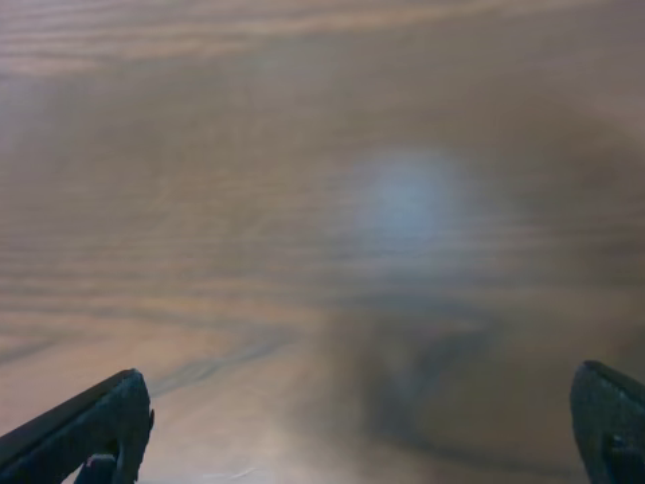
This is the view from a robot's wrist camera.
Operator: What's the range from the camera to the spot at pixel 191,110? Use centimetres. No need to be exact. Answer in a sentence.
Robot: Looking through the camera, the spot at pixel 191,110 is about 25 cm away.
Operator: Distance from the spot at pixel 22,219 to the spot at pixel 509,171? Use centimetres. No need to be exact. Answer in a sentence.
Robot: Measured point to point, the spot at pixel 509,171 and the spot at pixel 22,219 are 25 cm apart.
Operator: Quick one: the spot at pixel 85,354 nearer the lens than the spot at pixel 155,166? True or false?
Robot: True.
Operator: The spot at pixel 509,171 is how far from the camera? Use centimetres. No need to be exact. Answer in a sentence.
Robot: From where the picture was taken, the spot at pixel 509,171 is about 19 cm away.
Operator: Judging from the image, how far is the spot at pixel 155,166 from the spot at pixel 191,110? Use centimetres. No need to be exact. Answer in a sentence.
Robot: The Euclidean distance from the spot at pixel 155,166 to the spot at pixel 191,110 measures 4 cm.
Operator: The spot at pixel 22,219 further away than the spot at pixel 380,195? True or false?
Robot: True.
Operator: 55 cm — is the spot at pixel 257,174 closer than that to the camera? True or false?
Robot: True.
